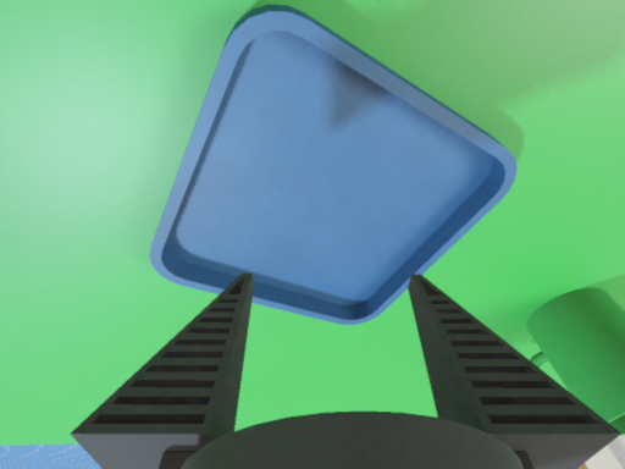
the mug located at (585,348)–the tray located at (321,175) distance (millimeters): 265
the point at (565,343) z distance from camera (millimeters): 292
viewer distance to the point at (342,208) (millimeters): 213
the tray located at (321,175) camera depth (millimeters): 195
the mug located at (585,348) distance to camera (millimeters): 279
the point at (145,92) z distance from camera (millimeters): 158
the point at (127,246) distance from viewpoint (millimeters): 216
the point at (84,283) depth from viewpoint (millimeters): 234
